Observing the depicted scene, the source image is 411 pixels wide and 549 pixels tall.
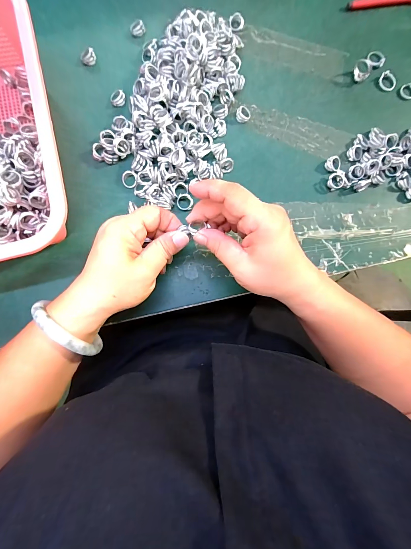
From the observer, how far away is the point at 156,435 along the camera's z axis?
0.161 meters

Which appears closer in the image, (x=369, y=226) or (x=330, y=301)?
(x=330, y=301)

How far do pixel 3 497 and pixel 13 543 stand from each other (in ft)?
0.083

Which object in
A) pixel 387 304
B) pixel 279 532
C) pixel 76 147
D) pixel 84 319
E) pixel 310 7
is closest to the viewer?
pixel 279 532

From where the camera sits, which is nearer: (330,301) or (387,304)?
(330,301)

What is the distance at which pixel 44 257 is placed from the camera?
11.32 inches

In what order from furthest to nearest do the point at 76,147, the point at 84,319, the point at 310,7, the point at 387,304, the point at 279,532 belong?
the point at 387,304 → the point at 310,7 → the point at 76,147 → the point at 84,319 → the point at 279,532

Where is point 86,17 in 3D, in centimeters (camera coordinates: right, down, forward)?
(-14.9, -32.1, 33.2)

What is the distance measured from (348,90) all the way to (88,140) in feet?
1.068

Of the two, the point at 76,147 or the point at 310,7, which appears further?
the point at 310,7

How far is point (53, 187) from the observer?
0.220 metres

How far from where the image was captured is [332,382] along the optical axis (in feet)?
0.640

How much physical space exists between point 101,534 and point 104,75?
421 millimetres

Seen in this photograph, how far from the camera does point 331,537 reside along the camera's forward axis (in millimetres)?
125

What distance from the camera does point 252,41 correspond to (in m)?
0.337

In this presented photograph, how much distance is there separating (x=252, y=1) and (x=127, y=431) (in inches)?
19.63

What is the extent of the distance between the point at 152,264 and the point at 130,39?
0.308 metres

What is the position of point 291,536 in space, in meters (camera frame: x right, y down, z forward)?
(0.040, 0.123, 0.125)

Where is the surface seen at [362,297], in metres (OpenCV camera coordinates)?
(0.601, 0.087, 1.017)

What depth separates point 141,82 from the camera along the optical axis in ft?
0.998

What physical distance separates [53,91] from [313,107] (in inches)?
12.35

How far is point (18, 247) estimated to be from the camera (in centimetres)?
21.3

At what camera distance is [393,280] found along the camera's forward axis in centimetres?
102.0
